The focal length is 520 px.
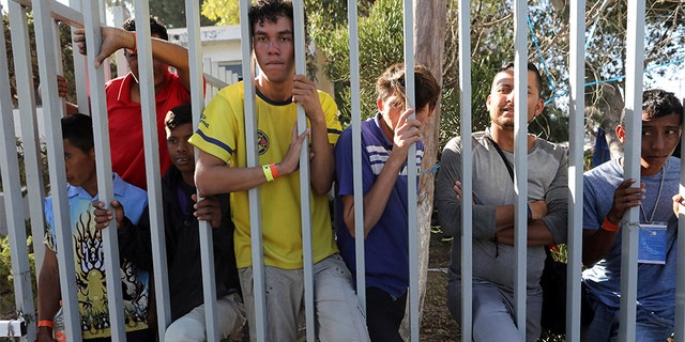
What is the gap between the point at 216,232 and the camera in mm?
2123

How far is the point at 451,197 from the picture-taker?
2193mm

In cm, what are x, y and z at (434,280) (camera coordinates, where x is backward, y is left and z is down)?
(-544, -95, 114)

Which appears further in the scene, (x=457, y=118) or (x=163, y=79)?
(x=457, y=118)

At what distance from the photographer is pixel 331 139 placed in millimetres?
2131

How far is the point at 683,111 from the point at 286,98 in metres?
1.52

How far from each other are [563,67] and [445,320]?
2.83 m

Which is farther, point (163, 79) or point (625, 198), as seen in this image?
point (163, 79)

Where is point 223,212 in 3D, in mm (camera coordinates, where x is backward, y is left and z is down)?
(-2107, 481, 166)

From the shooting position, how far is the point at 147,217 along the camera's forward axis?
2.27m

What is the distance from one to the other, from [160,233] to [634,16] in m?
1.87

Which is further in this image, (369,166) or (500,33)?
(500,33)

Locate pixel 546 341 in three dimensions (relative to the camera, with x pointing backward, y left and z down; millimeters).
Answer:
(-3352, -1307, 1094)

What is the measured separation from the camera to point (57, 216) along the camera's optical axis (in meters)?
2.00

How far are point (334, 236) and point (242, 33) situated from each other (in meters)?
0.94

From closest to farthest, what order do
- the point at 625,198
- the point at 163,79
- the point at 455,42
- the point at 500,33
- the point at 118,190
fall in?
the point at 625,198
the point at 118,190
the point at 163,79
the point at 455,42
the point at 500,33

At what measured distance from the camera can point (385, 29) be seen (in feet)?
17.3

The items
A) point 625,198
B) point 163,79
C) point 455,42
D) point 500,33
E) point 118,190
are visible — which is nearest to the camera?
point 625,198

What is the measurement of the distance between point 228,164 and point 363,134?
555 millimetres

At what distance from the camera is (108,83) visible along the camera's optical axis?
298cm

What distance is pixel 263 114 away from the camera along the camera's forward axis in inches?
82.0

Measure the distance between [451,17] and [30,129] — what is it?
166 inches

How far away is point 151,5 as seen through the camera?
23.4 metres
